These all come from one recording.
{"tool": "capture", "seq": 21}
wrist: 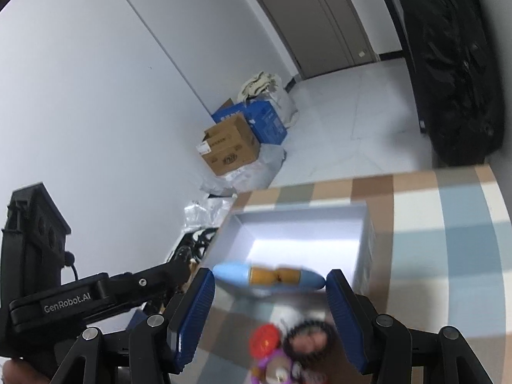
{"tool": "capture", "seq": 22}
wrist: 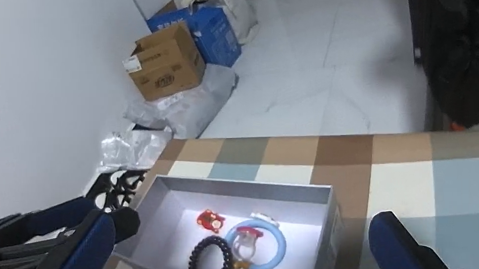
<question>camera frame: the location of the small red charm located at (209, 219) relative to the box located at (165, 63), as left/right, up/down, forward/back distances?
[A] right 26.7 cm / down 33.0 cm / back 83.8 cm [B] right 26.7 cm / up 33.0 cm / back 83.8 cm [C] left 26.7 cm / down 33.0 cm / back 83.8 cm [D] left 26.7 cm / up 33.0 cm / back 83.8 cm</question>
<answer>[A] right 26.7 cm / down 33.0 cm / back 83.8 cm</answer>
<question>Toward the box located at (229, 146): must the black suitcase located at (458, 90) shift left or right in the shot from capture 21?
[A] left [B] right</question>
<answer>[A] left</answer>
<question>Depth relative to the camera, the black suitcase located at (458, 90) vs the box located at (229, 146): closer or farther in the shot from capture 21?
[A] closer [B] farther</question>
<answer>[A] closer</answer>
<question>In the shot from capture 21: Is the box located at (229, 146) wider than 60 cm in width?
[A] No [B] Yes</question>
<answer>[A] No</answer>
